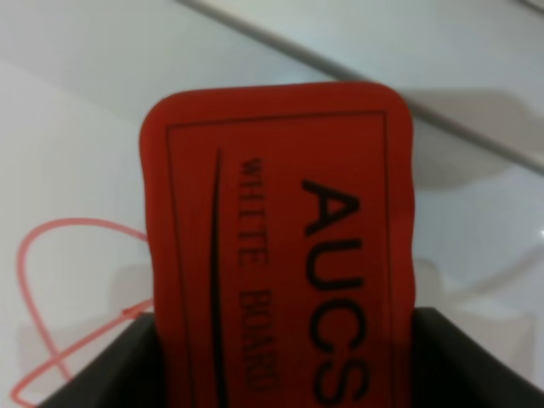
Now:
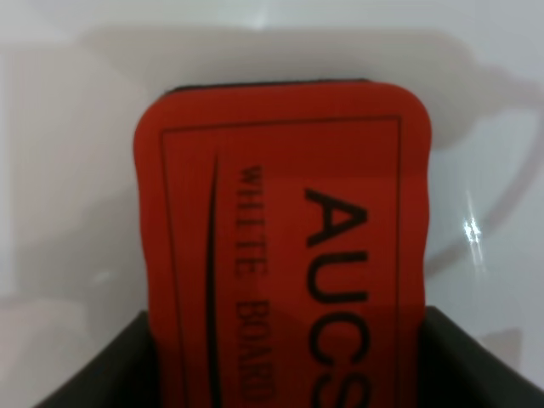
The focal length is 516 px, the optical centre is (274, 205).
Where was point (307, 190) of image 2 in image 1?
moved
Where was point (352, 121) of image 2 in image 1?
moved
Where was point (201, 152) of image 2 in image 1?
moved
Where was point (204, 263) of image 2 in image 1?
moved
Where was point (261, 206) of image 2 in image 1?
moved
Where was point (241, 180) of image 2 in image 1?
moved
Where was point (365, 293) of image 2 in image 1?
moved
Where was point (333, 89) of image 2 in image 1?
moved
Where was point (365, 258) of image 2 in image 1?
moved
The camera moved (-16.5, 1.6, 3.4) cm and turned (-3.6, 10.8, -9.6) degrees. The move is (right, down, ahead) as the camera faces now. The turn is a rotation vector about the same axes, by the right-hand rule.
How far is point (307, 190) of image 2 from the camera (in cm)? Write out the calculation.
Same point in image 1: it moved, so can't triangulate
Depth ≈ 9.3 cm
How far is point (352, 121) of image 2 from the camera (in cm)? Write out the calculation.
Same point in image 1: it moved, so can't triangulate
Depth ≈ 9.2 cm
